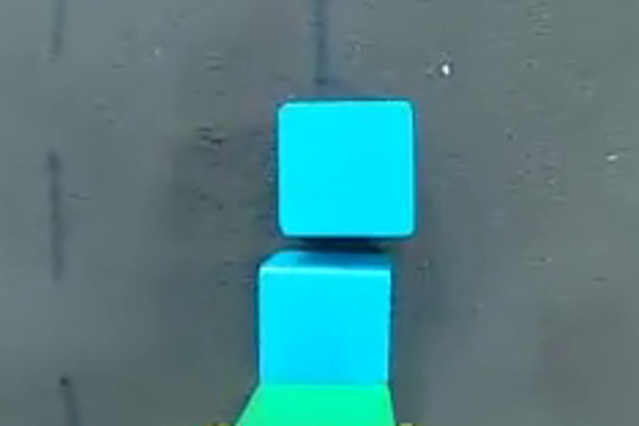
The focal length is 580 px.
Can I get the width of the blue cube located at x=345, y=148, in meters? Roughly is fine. 0.03 meters
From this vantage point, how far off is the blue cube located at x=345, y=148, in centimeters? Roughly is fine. 13 centimeters
